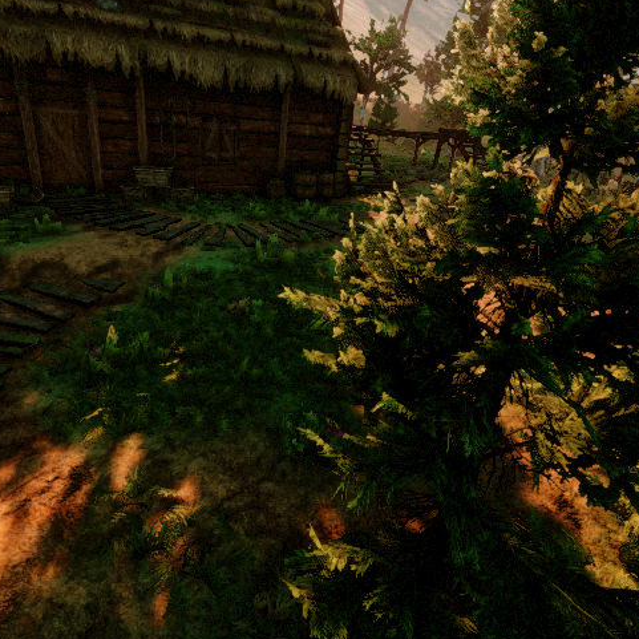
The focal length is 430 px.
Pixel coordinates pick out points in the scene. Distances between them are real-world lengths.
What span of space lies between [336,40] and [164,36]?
5.32 metres

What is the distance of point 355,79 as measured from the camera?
1247 centimetres

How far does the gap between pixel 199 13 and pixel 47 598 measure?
42.6 ft

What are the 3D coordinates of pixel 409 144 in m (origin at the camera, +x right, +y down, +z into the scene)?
(7.53, -14.89, 35.91)

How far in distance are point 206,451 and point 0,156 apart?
396 inches

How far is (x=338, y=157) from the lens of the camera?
43.6 ft

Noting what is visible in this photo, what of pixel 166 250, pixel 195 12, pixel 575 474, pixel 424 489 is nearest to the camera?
pixel 575 474

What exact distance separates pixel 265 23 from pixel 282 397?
1172cm

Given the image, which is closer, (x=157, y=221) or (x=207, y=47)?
(x=157, y=221)

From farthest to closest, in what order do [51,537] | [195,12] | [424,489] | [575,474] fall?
[195,12] → [424,489] → [51,537] → [575,474]

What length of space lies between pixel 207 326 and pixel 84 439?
224cm

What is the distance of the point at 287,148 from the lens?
12.8 m

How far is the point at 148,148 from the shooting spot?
1101 centimetres

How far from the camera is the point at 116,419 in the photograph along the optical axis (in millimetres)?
4097

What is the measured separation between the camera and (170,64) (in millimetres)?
10102

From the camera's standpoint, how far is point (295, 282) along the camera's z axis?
709 centimetres

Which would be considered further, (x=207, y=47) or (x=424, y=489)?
(x=207, y=47)

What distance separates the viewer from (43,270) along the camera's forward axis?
660cm

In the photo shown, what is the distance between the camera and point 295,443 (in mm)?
3966

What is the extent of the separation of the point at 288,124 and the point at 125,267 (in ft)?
25.5

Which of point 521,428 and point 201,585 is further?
point 201,585

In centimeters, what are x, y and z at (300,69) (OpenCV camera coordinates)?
(-54, -692, 1151)

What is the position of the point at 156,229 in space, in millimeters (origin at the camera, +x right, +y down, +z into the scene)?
(-3311, -1830, 8336)
